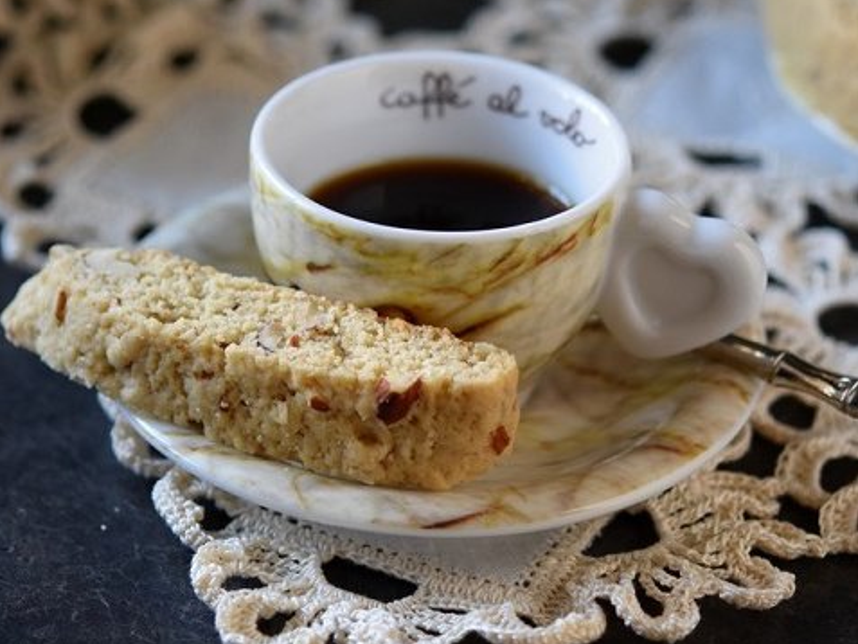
How far should the jaws open to grab the cup handle at (677,277)? Measure in centimeters.
2.7
Which is larger in absolute terms, the black coffee or the espresso cup at (509,256)?
espresso cup
Okay, and how long is the almond biscotti slice at (272,366)? Measure in centimeters.
8.1
Compute the depth of the espresso cup at (509,256) in camera coordinates. Measure in centimeters.
37.3
How wide must the gripper open to fit around the almond biscotti slice at (272,366)? Measure in centimeters.
2.7
At what distance from the camera does the saucer at (549,465) appear? Measure in centimeters.
38.5
depth from camera for the cup handle at (677,277)
Measure in centimeters.
40.0
What's the camera depth reading for the black coffee? Measure in centimeters.
41.1
